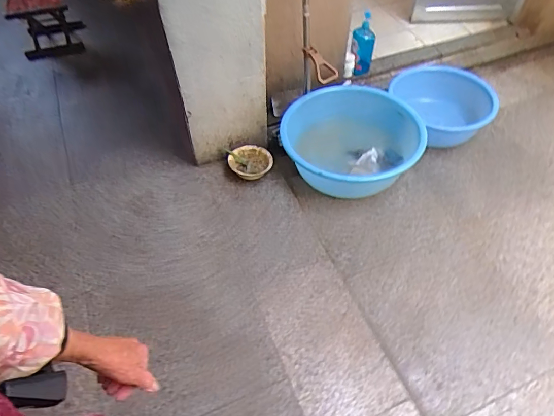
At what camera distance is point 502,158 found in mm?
1691

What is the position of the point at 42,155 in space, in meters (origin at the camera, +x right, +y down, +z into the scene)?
(-1.011, -0.226, 1.760)

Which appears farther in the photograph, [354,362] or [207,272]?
[207,272]

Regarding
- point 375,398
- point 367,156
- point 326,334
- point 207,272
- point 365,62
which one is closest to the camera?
point 375,398

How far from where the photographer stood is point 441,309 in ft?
4.29

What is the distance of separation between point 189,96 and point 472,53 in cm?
159.8

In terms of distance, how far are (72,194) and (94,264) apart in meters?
0.35

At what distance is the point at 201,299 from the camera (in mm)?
1318

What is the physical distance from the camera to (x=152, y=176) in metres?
1.64

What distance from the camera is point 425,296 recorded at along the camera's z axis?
52.46 inches

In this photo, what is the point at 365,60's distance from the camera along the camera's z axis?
6.699 ft

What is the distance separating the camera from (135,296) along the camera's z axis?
4.339 ft

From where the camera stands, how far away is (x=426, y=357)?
1.22m

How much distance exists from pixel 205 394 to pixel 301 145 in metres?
1.04

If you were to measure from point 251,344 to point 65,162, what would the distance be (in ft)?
3.72

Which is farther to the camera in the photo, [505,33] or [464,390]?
[505,33]

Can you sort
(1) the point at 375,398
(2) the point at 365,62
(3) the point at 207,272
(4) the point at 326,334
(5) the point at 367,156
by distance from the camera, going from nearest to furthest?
(1) the point at 375,398 → (4) the point at 326,334 → (3) the point at 207,272 → (5) the point at 367,156 → (2) the point at 365,62

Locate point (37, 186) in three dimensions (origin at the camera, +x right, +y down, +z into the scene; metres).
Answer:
(-0.956, -0.084, 1.634)

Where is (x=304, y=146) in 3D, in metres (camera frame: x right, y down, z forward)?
(0.116, -0.262, 1.739)

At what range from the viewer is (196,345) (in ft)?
4.04

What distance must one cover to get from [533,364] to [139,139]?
1670mm

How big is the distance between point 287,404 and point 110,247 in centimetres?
80.2

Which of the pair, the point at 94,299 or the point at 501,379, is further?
the point at 94,299
